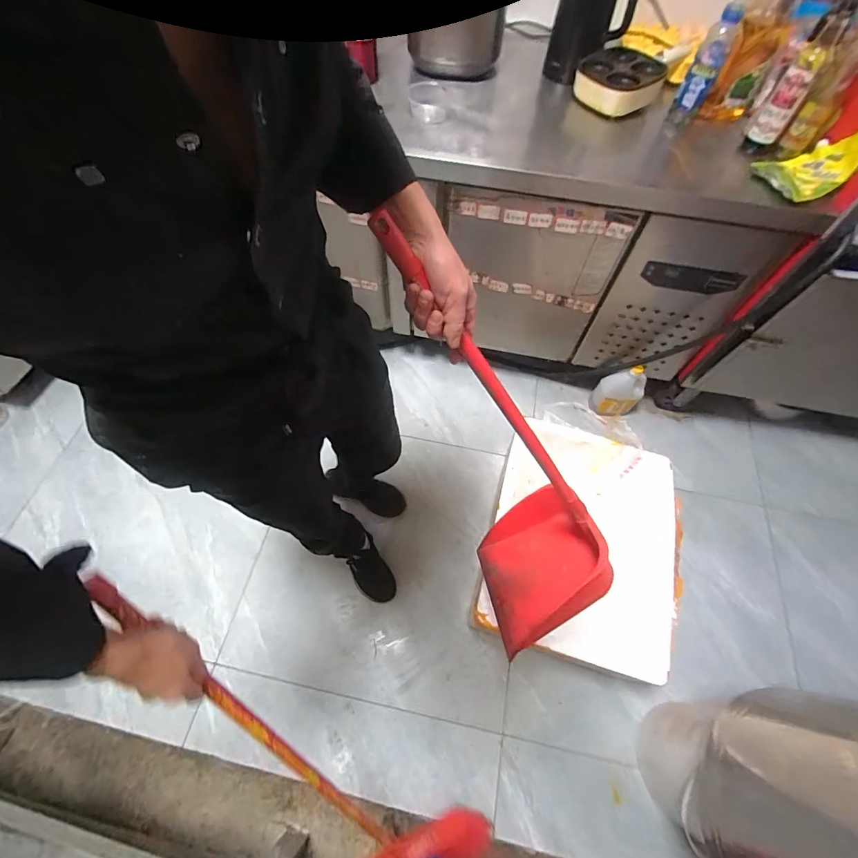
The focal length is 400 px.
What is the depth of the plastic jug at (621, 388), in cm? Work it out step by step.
Edge pixels: (590, 393), (644, 393)
Physical size ~ 19.1 cm
Apparent size = 644 - 590 = 54 px
Distance from the camera = focal length * physical size / apparent size = 400 * 19.1 / 54 = 141.5 cm
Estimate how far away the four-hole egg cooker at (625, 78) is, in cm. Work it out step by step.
Edge pixels: (573, 82), (664, 82)
Physical size ~ 23.0 cm
Apparent size = 664 - 573 = 91 px
Distance from the camera = focal length * physical size / apparent size = 400 * 23.0 / 91 = 101.1 cm
